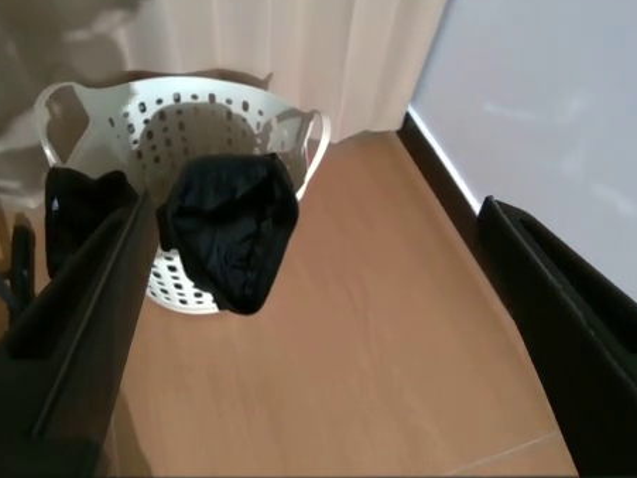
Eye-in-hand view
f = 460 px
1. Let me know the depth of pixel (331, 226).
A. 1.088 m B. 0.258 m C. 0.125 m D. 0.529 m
A
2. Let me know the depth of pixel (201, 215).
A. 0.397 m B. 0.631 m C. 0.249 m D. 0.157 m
B
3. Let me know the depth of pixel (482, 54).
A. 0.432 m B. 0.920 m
B
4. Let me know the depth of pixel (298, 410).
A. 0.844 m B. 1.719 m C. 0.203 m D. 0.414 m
A
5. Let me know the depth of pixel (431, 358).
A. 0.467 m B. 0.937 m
B
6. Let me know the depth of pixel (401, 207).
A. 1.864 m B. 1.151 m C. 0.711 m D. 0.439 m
B
